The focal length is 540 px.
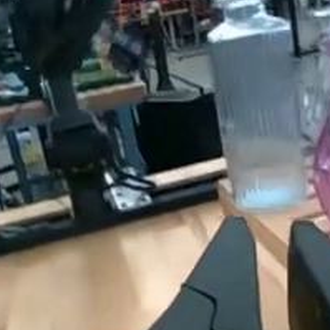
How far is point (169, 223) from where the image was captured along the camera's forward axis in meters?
0.773

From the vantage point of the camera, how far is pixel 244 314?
6.9 centimetres

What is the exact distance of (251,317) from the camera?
68 millimetres

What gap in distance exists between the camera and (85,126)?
0.758 m

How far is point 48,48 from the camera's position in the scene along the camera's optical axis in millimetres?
597

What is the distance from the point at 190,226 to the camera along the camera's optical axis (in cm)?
74.5

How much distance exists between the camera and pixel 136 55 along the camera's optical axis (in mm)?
579

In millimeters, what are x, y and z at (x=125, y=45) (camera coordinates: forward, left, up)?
(580, 41, 127)

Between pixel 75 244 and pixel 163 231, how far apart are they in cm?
12.5

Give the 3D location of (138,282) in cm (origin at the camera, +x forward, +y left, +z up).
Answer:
(62.6, 2.9, -13.6)

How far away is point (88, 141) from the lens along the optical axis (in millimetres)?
768

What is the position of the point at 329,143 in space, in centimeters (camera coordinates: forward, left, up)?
(27.8, -8.8, 1.1)

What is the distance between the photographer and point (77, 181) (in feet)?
2.636
